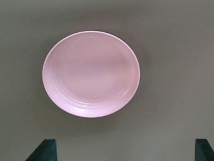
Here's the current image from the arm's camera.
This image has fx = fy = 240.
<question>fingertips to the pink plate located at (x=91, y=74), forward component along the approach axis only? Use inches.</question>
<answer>13.6 in</answer>
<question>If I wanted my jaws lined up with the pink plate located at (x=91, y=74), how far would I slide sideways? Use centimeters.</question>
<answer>Left by 9.9 cm</answer>
